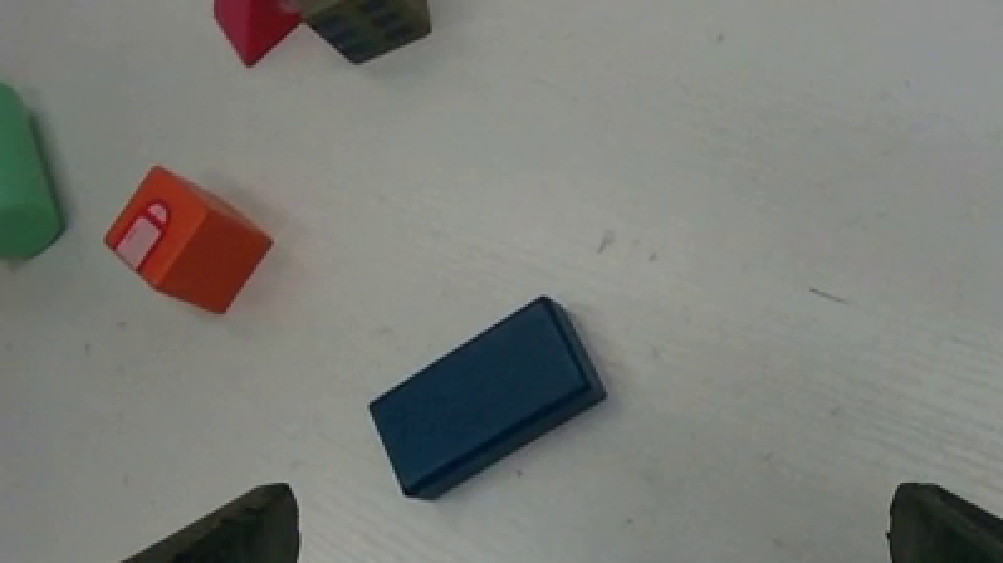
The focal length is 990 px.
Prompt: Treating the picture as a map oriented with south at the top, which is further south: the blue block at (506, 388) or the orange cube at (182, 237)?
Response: The orange cube.

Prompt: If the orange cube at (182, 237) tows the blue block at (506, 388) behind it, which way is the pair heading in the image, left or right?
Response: Left.

